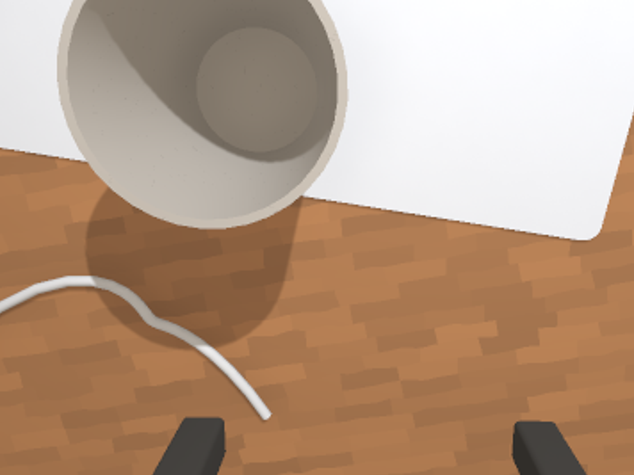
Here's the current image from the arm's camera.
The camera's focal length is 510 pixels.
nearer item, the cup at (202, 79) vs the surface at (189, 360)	cup at (202, 79)
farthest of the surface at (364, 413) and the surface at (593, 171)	surface at (364, 413)
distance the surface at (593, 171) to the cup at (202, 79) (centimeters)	18.6
